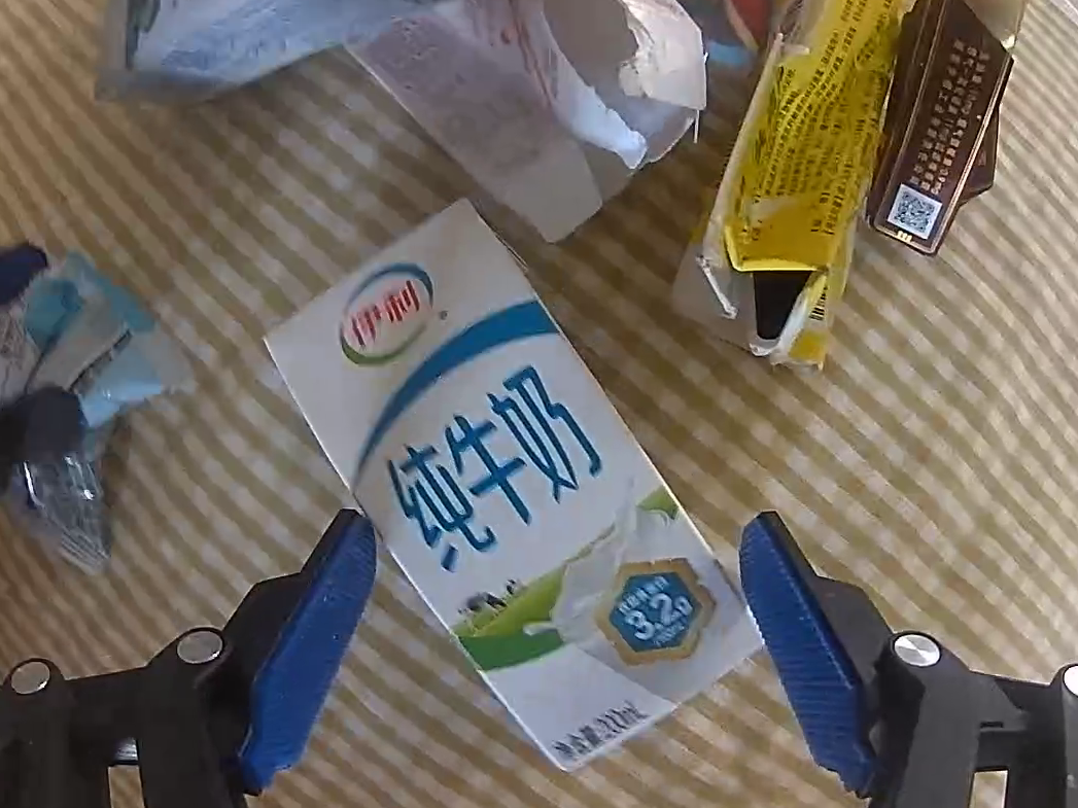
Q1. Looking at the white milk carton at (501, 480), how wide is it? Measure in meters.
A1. 0.064 m

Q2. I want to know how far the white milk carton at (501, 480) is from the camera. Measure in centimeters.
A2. 14.6 cm

